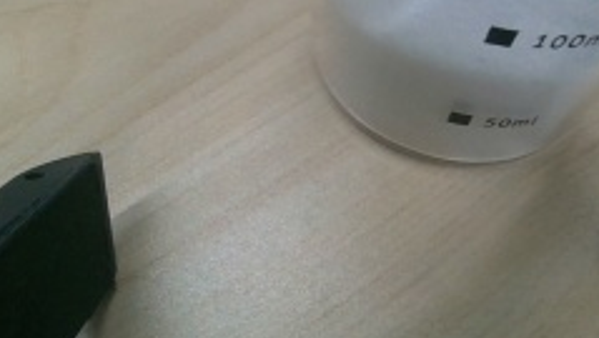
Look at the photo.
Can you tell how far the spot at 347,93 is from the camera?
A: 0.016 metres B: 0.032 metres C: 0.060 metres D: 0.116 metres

D

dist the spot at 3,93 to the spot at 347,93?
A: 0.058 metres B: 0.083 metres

B

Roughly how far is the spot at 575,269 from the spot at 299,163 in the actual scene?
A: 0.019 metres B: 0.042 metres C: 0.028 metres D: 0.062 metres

D

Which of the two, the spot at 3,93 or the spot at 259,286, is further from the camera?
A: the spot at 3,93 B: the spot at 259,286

A

